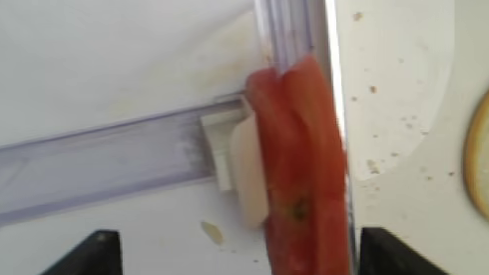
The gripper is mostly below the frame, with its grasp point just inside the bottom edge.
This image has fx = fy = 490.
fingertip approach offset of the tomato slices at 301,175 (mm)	50
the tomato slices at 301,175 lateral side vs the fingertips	right
